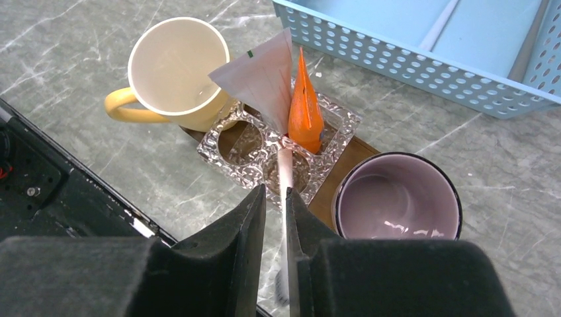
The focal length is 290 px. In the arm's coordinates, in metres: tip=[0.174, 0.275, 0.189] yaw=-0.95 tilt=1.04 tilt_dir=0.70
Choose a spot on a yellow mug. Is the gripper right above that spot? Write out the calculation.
Yellow mug: pixel (180, 51)
Going straight down, the gripper lands at: (301, 199)
Offset right in the image ~ -0.098 m
Offset up in the image ~ 0.128 m
Image right, in the arm's axes = (cos(yaw), sin(yaw)) = (cos(-0.95), sin(-0.95)) = (0.582, -0.813)
Image up, in the arm's axes = (-sin(yaw), cos(yaw)) = (0.813, 0.582)
Move = offset right * image right + offset up * image up = -0.098 * (0.582, -0.813) + 0.128 * (0.813, 0.582) = (0.047, 0.154) m
Target = tip + move = (0.174, 0.275) + (0.047, 0.154) = (0.221, 0.429) m
Distance to move = sqrt(0.047**2 + 0.154**2) = 0.161 m
Lined up (within 0.02 m)? 0.161 >= 0.02, so no
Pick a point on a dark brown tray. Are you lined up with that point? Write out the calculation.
Dark brown tray: pixel (359, 151)
Going straight down, the gripper lands at: (301, 199)
Offset right in the image ~ 0.063 m
Offset up in the image ~ 0.049 m
Image right, in the arm's axes = (cos(yaw), sin(yaw)) = (cos(-0.95), sin(-0.95)) = (0.582, -0.813)
Image up, in the arm's axes = (-sin(yaw), cos(yaw)) = (0.813, 0.582)
Move = offset right * image right + offset up * image up = 0.063 * (0.582, -0.813) + 0.049 * (0.813, 0.582) = (0.077, -0.023) m
Target = tip + move = (0.174, 0.275) + (0.077, -0.023) = (0.251, 0.252) m
Distance to move = sqrt(0.077**2 + (-0.023)**2) = 0.080 m
Lined up (within 0.02 m)? 0.080 >= 0.02, so no
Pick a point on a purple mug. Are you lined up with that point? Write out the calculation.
Purple mug: pixel (396, 199)
Going straight down, the gripper lands at: (301, 199)
Offset right in the image ~ 0.096 m
Offset up in the image ~ -0.001 m
Image right, in the arm's axes = (cos(yaw), sin(yaw)) = (cos(-0.95), sin(-0.95)) = (0.582, -0.813)
Image up, in the arm's axes = (-sin(yaw), cos(yaw)) = (0.813, 0.582)
Move = offset right * image right + offset up * image up = 0.096 * (0.582, -0.813) + (-0.001) * (0.813, 0.582) = (0.055, -0.079) m
Target = tip + move = (0.174, 0.275) + (0.055, -0.079) = (0.229, 0.196) m
Distance to move = sqrt(0.055**2 + (-0.079)**2) = 0.096 m
Lined up (within 0.02 m)? 0.096 >= 0.02, so no
